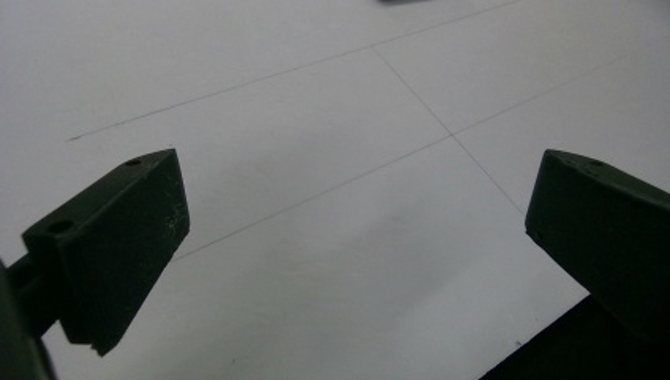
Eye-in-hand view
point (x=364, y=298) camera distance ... 156 mm.
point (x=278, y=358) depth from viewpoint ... 140 mm.
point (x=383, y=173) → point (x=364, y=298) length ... 70 mm.
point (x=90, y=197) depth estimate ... 65 mm.
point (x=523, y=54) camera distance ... 257 mm.
